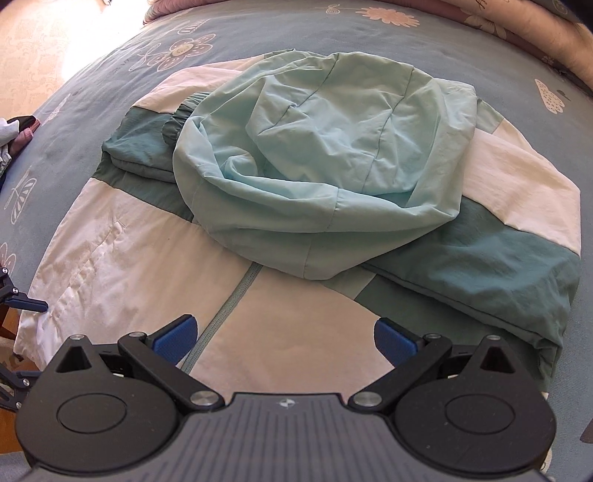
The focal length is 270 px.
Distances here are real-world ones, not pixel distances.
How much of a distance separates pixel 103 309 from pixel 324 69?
0.325m

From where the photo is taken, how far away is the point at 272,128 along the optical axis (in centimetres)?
20.5

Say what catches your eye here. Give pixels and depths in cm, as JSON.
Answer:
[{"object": "hood", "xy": [326, 163], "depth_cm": 18.6}, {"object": "zip", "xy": [226, 304], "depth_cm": 19.4}]

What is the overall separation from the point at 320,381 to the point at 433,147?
0.182 metres

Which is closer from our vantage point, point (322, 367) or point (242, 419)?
point (242, 419)

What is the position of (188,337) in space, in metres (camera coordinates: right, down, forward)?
(-0.046, 0.038, 0.119)

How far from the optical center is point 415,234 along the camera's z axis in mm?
166

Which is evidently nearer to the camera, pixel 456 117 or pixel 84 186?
pixel 456 117

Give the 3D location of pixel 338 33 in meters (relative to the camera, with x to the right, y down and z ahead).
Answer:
(0.096, -0.404, 0.377)

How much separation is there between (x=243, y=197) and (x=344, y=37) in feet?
1.375

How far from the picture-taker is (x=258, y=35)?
16.24 inches

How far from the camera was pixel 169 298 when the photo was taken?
0.670 feet

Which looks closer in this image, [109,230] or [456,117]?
[456,117]

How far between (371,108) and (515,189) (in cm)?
15.4

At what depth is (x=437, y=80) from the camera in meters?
0.224

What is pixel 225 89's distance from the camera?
25.0 cm

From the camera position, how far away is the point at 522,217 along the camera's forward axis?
0.554 feet

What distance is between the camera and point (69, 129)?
1.342ft
